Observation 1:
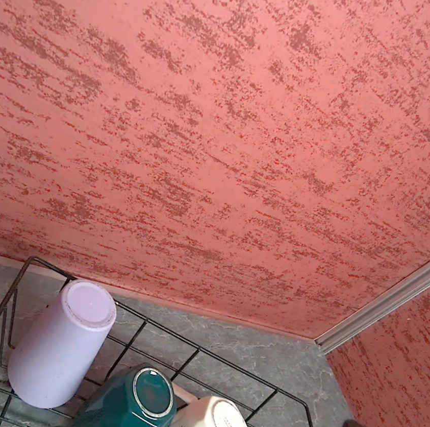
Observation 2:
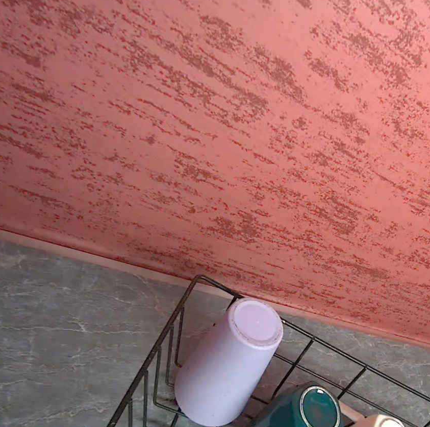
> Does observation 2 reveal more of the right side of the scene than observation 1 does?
no
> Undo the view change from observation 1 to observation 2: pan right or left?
right
